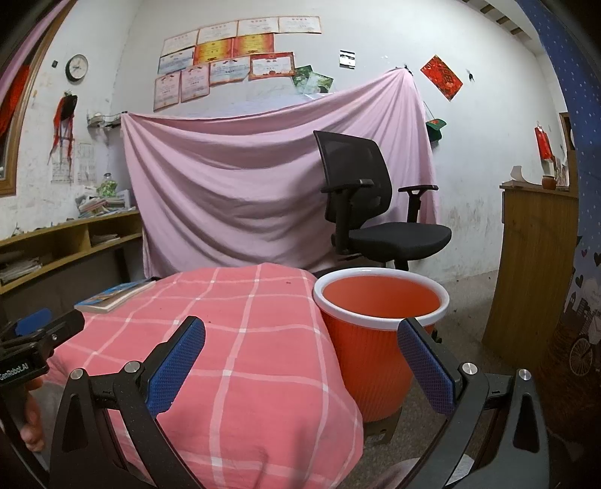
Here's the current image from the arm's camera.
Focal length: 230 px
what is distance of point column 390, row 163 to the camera 119.6 cm
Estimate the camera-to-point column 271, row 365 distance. 22.4 cm
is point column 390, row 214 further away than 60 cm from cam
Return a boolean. True
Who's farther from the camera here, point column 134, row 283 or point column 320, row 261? Point column 320, row 261
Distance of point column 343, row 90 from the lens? 111.4 cm
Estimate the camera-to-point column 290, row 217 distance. 122.4 cm
